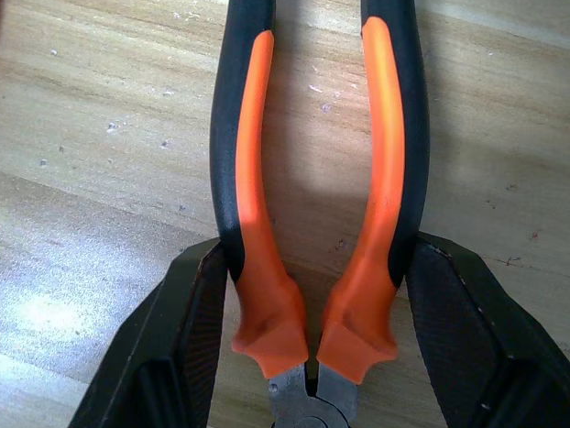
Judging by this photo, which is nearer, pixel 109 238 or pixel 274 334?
pixel 274 334

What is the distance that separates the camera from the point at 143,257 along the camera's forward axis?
0.11 m

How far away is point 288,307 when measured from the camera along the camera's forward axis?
0.09m

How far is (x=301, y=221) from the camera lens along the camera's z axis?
0.11 metres

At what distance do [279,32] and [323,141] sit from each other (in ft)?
0.11

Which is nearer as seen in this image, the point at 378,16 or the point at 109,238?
the point at 378,16

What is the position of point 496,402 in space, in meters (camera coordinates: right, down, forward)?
(0.036, 0.033, 0.062)

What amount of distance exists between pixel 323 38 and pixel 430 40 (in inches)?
1.20

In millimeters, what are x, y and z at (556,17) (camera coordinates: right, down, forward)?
(77, -55, 103)

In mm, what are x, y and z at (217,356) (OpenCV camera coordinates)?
(-16, 35, 88)

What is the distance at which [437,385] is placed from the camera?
0.08 m

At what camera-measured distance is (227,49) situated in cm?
8.7

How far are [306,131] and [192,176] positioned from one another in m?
0.04

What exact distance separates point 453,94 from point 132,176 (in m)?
0.10

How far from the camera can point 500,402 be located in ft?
0.20

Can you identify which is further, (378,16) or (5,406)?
(5,406)

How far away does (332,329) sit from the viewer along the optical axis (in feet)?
0.29

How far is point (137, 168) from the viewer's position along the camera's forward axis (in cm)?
10.8

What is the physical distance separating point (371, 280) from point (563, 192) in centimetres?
6.6

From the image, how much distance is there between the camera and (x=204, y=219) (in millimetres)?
108

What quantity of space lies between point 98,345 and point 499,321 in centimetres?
10.8
